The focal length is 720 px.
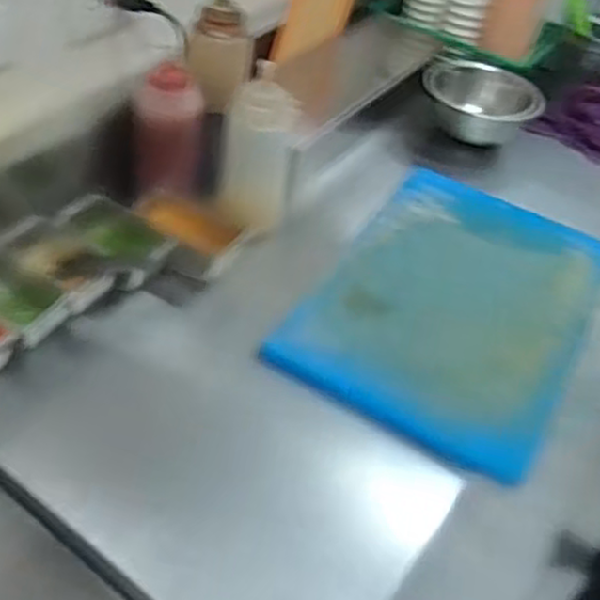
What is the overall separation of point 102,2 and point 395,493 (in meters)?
0.62

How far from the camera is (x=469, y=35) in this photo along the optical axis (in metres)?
1.27

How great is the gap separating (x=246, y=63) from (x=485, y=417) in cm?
50.3

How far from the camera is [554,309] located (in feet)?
2.95

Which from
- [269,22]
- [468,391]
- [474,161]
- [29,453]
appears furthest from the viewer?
[474,161]

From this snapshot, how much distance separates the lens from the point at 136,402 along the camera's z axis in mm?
766

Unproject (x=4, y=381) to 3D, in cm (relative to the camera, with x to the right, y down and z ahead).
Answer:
(-31.3, 8.6, 73.9)

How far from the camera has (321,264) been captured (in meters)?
0.92

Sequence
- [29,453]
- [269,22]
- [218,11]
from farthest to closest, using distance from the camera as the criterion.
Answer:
1. [269,22]
2. [218,11]
3. [29,453]

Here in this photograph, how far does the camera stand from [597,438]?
5.629ft

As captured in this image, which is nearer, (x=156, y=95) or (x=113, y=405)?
(x=113, y=405)

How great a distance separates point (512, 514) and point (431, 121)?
0.84 m

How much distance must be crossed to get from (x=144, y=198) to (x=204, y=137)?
113 mm

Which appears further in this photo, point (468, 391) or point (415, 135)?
point (415, 135)

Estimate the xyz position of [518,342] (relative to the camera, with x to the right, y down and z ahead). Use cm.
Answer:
(24.3, 4.7, 84.0)

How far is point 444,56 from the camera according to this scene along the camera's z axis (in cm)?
121.2

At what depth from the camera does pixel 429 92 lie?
1186 mm

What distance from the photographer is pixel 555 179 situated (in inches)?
46.62

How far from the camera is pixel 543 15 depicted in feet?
4.18

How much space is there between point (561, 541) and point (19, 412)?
119.6cm

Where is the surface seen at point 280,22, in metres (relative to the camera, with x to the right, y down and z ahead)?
(-0.029, -0.404, 1.042)

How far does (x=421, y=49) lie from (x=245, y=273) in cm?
65.0

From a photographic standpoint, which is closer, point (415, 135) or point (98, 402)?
point (98, 402)
